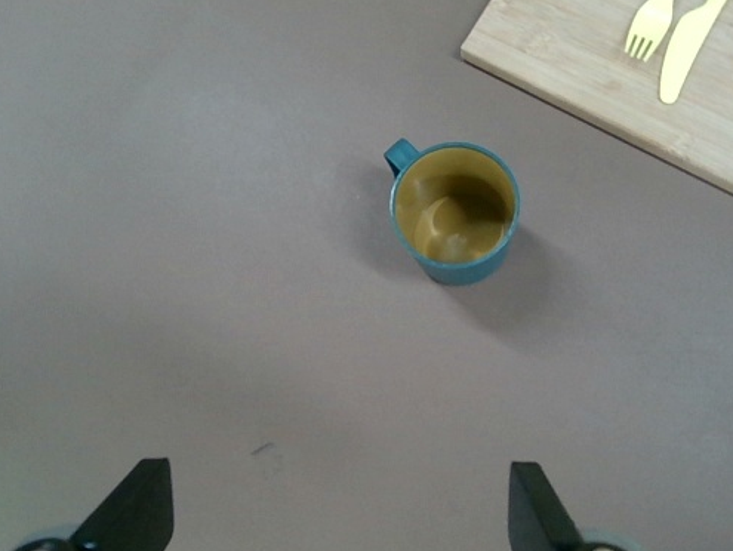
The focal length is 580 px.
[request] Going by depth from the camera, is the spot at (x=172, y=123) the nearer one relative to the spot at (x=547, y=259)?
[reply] No.
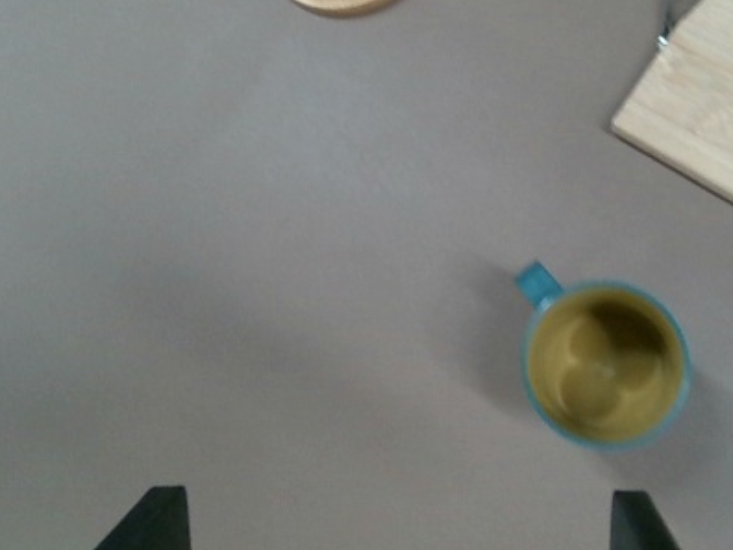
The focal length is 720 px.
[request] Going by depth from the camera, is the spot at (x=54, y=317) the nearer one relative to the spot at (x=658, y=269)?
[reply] No.
